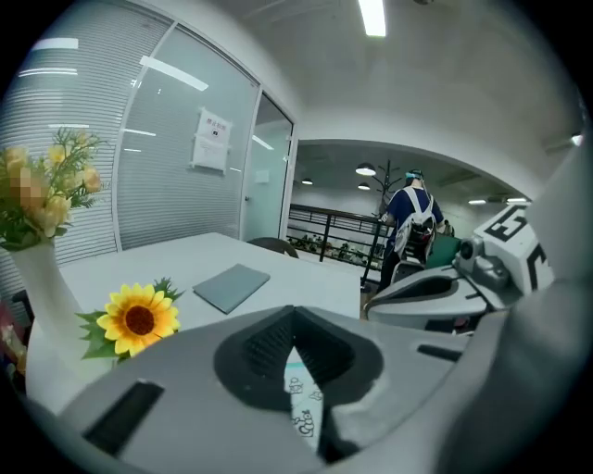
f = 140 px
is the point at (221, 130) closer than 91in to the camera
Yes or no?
Yes
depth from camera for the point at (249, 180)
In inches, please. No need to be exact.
77in
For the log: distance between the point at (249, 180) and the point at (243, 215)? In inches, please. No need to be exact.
31in
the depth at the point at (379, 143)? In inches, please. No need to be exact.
63in
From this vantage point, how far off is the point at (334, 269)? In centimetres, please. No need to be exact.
63cm
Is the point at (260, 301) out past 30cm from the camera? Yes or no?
Yes
